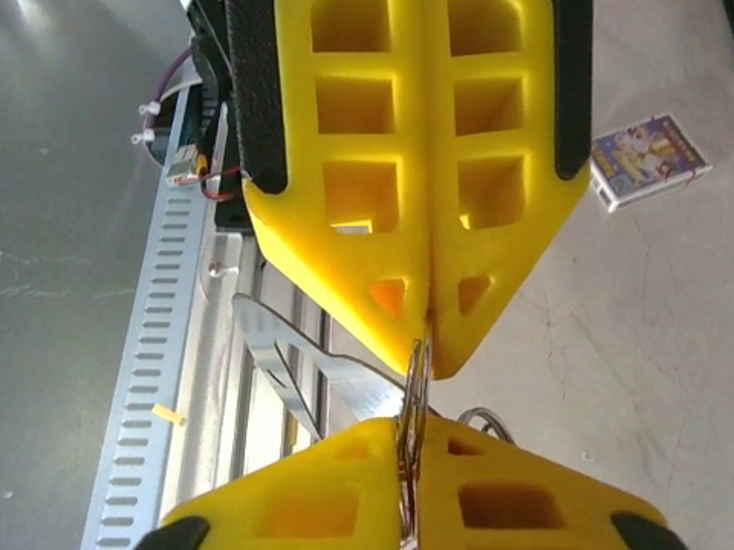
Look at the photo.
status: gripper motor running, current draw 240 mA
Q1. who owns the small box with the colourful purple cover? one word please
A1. unknown

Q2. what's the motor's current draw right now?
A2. the gripper motor is drawing 240 mA.

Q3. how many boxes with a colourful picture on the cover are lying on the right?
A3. just one

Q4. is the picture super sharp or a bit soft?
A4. it's a bit soft and grainy, though you can still make out the main things.

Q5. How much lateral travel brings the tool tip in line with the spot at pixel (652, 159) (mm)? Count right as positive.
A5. 193

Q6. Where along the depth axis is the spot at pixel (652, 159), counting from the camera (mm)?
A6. 462

